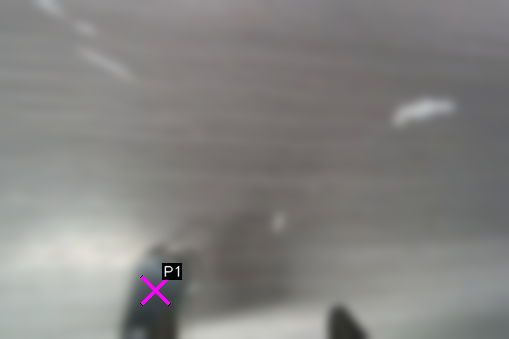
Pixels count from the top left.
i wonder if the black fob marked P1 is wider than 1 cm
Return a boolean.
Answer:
True
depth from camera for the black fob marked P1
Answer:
~12 cm
